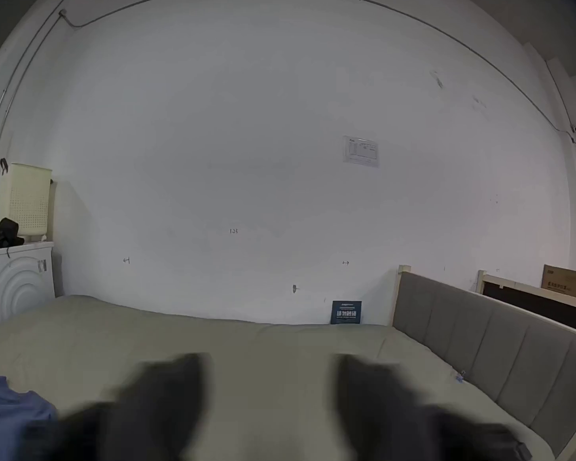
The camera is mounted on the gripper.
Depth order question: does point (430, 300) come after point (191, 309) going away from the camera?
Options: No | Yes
No
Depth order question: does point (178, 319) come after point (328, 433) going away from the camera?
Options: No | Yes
Yes
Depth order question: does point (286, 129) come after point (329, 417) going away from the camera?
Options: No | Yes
Yes
